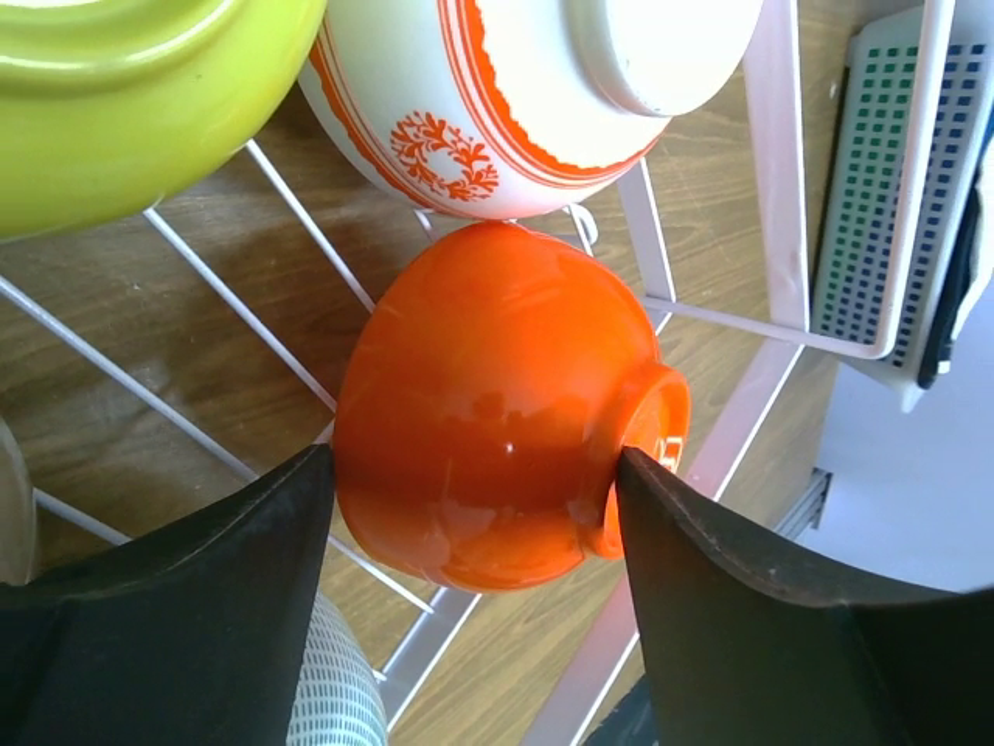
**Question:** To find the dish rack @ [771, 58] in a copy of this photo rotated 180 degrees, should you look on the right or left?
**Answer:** left

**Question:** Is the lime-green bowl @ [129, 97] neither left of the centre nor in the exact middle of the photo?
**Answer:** no

